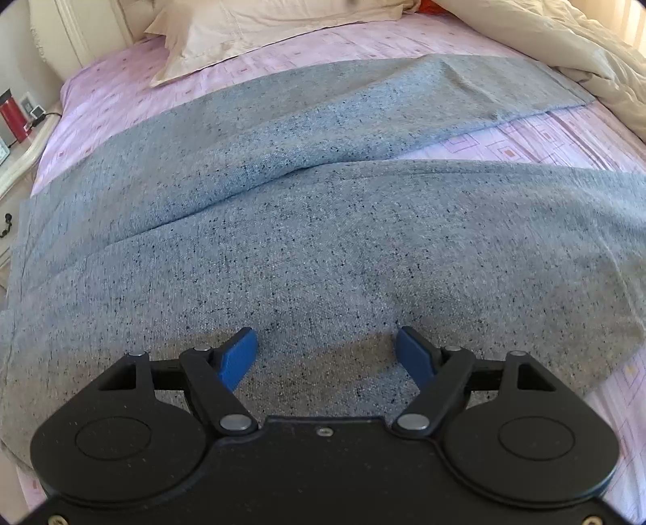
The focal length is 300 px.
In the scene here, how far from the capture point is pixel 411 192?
19.6 cm

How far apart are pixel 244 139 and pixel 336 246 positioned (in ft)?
0.38

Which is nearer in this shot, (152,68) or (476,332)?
(476,332)

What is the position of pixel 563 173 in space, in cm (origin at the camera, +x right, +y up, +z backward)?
(21.5, 8.1, -20.2)

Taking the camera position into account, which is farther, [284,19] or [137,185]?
[284,19]

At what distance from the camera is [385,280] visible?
16.5 cm

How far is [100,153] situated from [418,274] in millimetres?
340

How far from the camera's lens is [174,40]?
0.45 meters

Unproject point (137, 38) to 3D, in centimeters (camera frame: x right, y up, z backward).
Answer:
(-56.7, 67.2, -57.5)

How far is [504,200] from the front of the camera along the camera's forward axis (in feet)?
0.62

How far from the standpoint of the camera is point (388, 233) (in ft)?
0.59

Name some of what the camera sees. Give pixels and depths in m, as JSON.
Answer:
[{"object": "bed", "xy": [565, 133], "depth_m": 0.248}]

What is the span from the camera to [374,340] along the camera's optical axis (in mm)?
148

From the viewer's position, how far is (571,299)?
14.6 cm

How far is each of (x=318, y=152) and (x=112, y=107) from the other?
1.539ft

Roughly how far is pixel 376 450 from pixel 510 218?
0.19 m

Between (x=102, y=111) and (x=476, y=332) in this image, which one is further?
(x=102, y=111)

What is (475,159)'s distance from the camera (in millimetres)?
222
